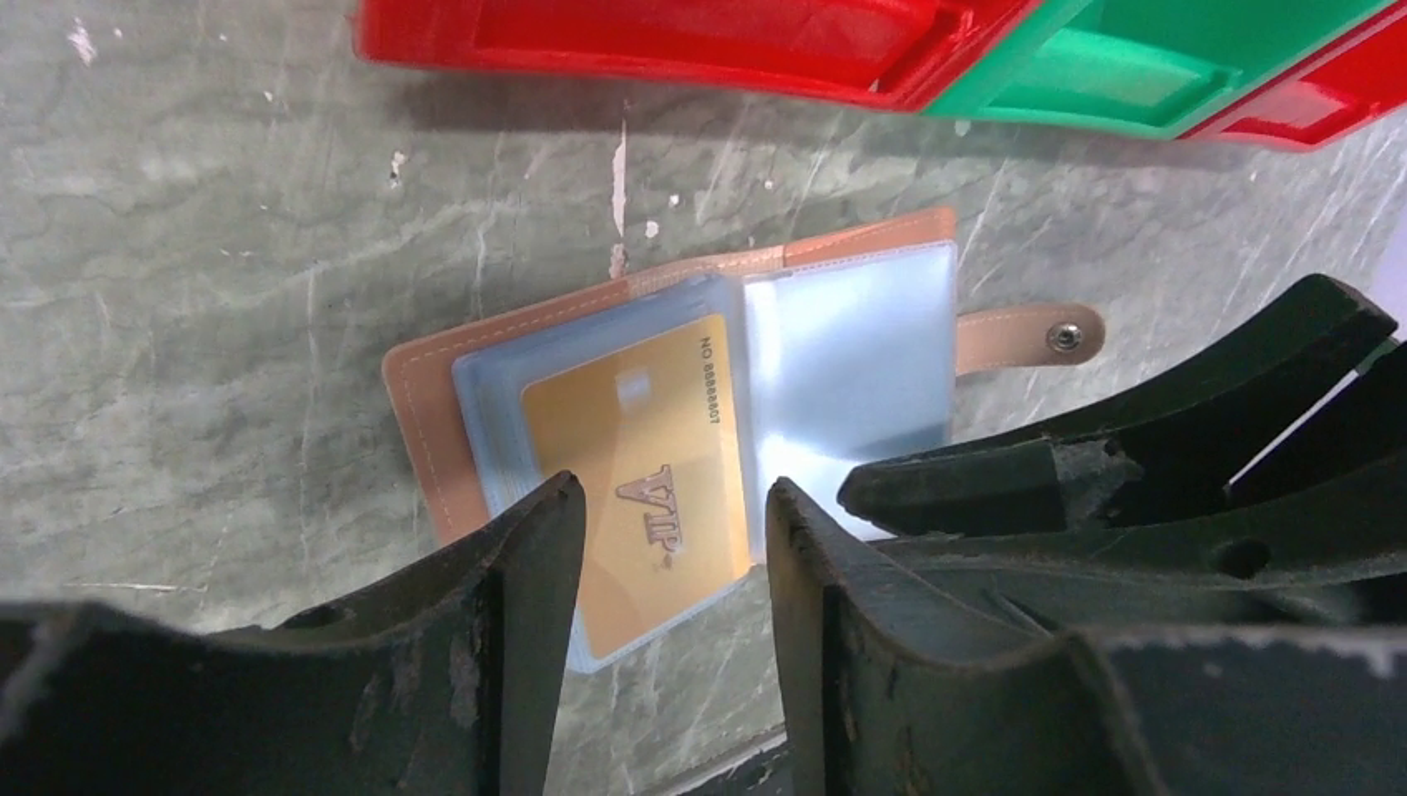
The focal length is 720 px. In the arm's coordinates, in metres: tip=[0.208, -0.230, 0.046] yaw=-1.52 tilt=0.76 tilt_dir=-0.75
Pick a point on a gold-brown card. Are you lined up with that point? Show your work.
Gold-brown card: pixel (632, 418)
Spot straight below the gripper: (610, 439)
Error right in the picture: about 0.006 m
Error up in the picture: about 0.004 m
Picture right, in the arm's axes = (cos(yaw), sin(yaw)) = (cos(-1.52), sin(-1.52)) = (0.051, -0.999)
Picture up, in the arm's axes = (-sin(yaw), cos(yaw)) = (0.999, 0.051)
Move = error right * picture right + error up * picture up = 0.006 * (0.051, -0.999) + 0.004 * (0.999, 0.051) = (0.004, -0.006) m
Target = tip + move = (0.208, -0.230) + (0.004, -0.006) = (0.212, -0.236) m
Distance to move = sqrt(0.004^2 + (-0.006)^2) = 0.007 m
Lined up (within 0.02 m)? 0.007 < 0.02, so yes
